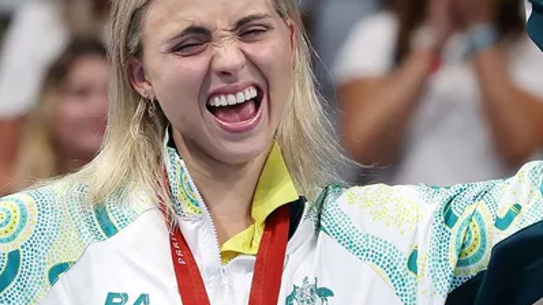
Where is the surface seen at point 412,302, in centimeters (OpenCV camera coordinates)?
(25, 27, 571)

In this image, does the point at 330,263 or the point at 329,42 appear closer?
the point at 330,263

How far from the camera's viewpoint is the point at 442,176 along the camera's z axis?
1087 centimetres

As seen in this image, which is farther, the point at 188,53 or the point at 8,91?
the point at 8,91

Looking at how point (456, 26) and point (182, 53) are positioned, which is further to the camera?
point (456, 26)

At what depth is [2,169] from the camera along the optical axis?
1122cm

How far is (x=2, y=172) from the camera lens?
36.8 ft

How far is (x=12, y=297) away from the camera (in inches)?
226

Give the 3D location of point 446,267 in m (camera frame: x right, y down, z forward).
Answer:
(0.31, 0.20, 5.72)

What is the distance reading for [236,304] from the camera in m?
5.71

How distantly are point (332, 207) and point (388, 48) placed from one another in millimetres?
5100

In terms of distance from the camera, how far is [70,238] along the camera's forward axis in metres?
5.84

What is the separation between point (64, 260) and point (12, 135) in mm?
5518

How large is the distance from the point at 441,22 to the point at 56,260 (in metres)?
5.01

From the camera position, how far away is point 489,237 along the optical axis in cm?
564

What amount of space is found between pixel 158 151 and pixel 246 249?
41 cm

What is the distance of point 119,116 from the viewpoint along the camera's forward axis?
20.5 ft

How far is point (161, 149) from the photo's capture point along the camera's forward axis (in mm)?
6173

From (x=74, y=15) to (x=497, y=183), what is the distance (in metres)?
5.69

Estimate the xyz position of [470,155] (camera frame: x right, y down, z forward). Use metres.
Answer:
(0.67, 0.01, 10.88)

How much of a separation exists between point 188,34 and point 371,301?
59 centimetres
